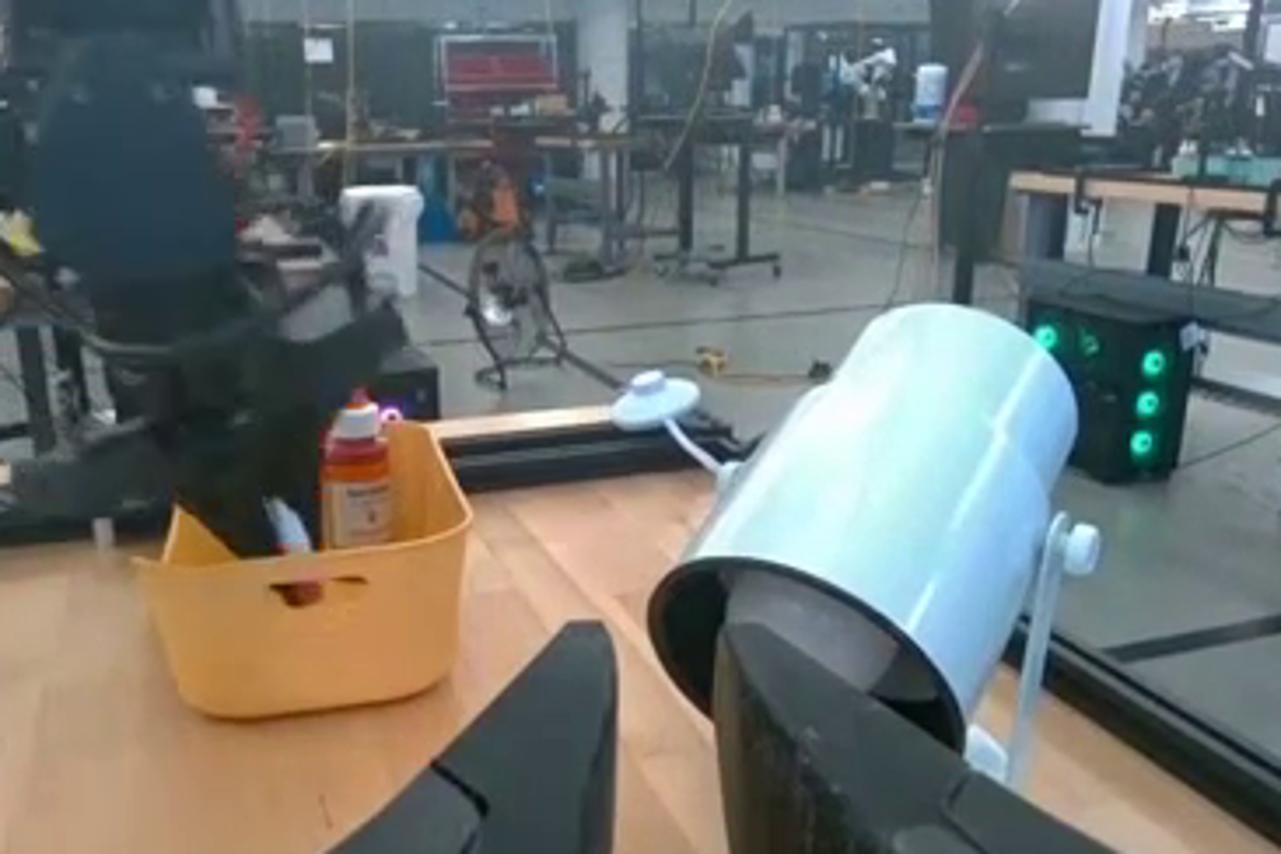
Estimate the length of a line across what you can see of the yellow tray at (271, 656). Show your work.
Real size: about 13.2 cm
Edges: (164, 656), (465, 533)
Size in the image = sqrt((465 - 164)^2 + (656 - 533)^2) = 325 px
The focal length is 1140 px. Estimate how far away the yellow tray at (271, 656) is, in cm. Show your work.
Distance from the camera = focal length * real size / size in the image = 1140 * 13.2 / 325 = 46.3 cm
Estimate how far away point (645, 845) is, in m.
0.393
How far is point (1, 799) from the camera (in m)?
0.426
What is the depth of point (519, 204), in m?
4.325
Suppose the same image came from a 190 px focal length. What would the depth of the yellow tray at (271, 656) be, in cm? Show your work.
Distance from the camera = focal length * real size / size in the image = 190 * 13.2 / 325 = 7.7 cm
